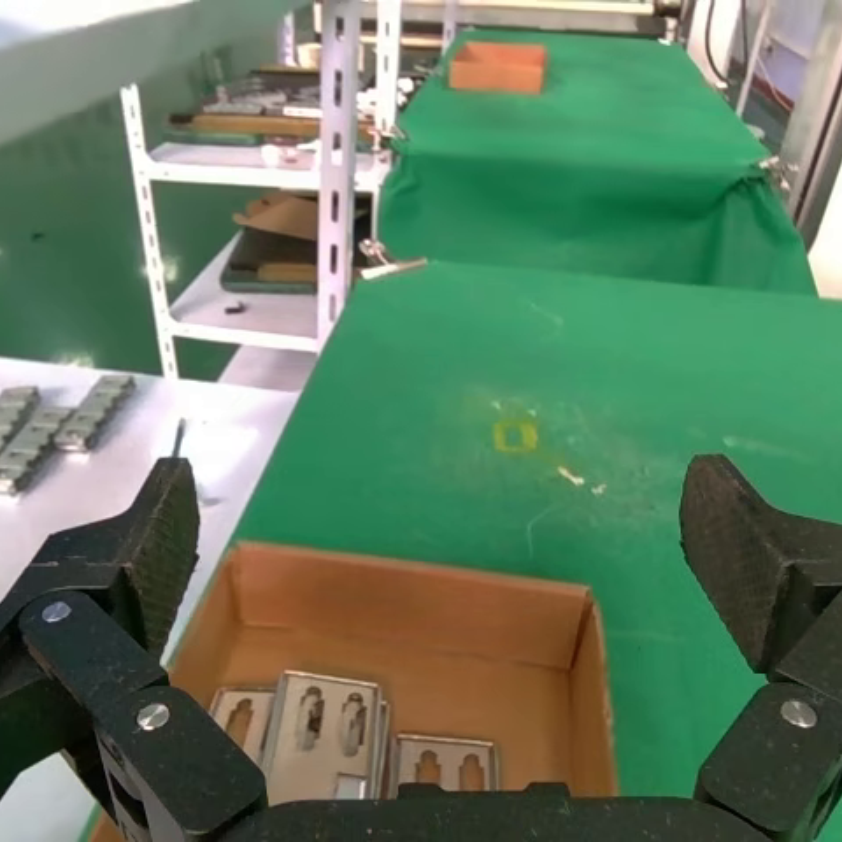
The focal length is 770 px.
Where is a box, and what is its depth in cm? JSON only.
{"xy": [488, 65], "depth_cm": 145.8}
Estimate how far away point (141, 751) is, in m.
0.08
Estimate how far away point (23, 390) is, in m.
0.75
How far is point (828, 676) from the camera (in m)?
0.09
